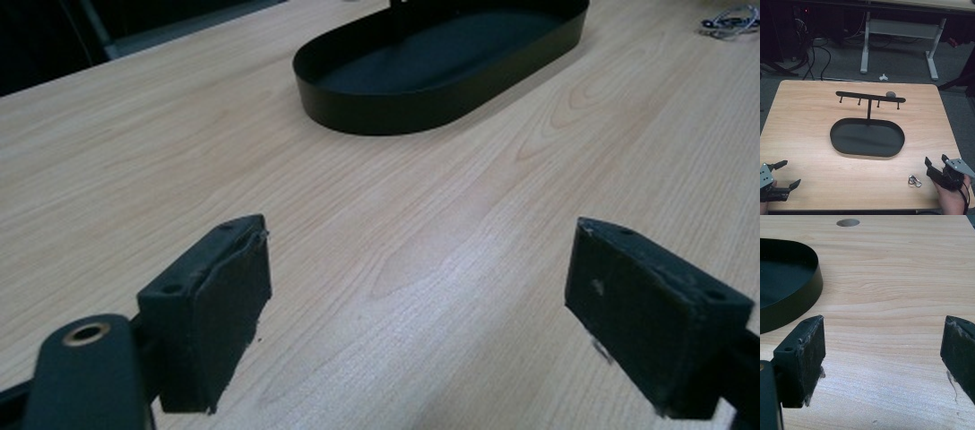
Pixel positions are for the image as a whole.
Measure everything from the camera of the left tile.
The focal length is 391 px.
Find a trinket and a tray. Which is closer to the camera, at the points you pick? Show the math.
Trinket: at (729, 21), depth ≈ 35.0 cm
Tray: at (431, 108), depth ≈ 25.9 cm
Compare the depths: 25.9 < 35.0
Answer: tray
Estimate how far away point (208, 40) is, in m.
0.465
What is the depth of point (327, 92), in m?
0.262
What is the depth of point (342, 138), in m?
0.271
